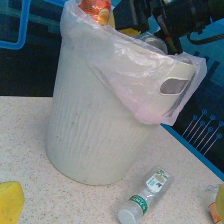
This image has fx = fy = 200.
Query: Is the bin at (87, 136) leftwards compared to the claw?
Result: yep
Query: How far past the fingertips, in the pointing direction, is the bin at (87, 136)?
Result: about 226 millimeters
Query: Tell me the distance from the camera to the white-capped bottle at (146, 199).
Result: about 379 millimeters
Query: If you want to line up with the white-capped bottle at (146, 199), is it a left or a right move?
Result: right
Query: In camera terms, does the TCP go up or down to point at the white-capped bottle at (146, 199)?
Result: down
